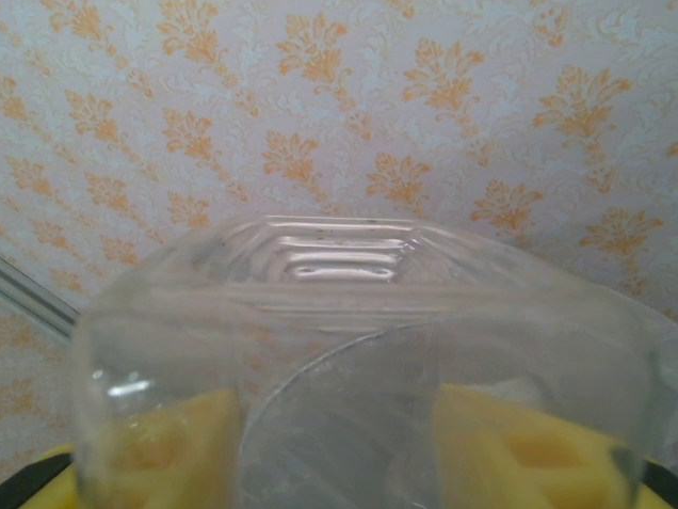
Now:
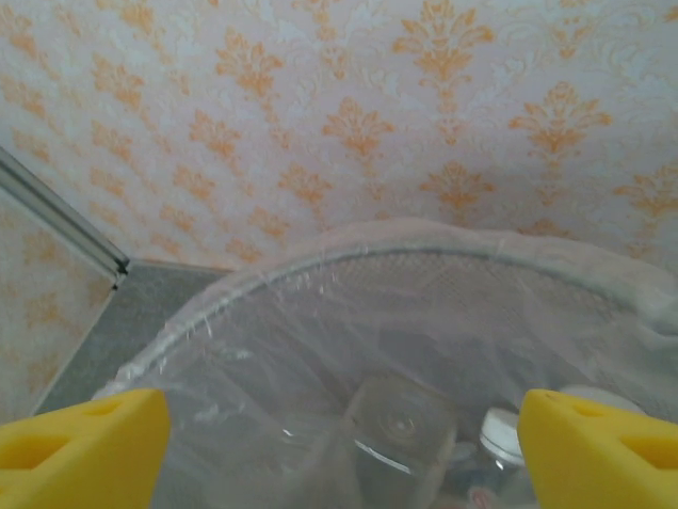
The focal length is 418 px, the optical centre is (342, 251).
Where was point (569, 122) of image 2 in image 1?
[513, 204]
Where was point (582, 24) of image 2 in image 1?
[483, 143]
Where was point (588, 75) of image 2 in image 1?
[507, 171]
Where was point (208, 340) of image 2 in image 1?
[270, 424]
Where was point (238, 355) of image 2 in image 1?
[293, 434]
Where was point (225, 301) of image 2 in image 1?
[277, 393]
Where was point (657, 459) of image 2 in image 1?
on the gripper
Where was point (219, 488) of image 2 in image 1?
out of view
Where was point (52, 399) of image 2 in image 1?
out of view
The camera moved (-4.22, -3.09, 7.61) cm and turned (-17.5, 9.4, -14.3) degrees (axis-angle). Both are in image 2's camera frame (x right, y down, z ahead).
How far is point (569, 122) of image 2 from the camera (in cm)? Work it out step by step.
Same point in image 1: (513, 204)
Lens distortion: small
With the camera's turn undone = (513, 204) rotated by (17.5, -9.4, 14.3) degrees = (468, 111)
Parallax in x = 468 - 569 = -101 px
Pixels from centre = 468 - 342 = 126 px
Depth = (focal length × move right - pixels from centre × move ahead) / parallax = (418 × (-4.22) - 126 × 7.61) / (-101) = (-1763.96 - 958.86) / (-101) = -2722.82 / (-101) = 27.0 cm
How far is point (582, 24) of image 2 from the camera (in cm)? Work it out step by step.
Same point in image 1: (483, 143)
Lens distortion: small
With the camera's turn undone = (483, 143) rotated by (17.5, -9.4, 14.3) degrees = (463, 36)
Parallax in x = 463 - 582 = -119 px
Pixels from centre = 463 - 342 = 121 px
Depth = (focal length × move right - pixels from centre × move ahead) / parallax = (418 × (-4.22) - 121 × 7.61) / (-119) = (-1763.96 - 920.81) / (-119) = -2684.77 / (-119) = 22.6 cm
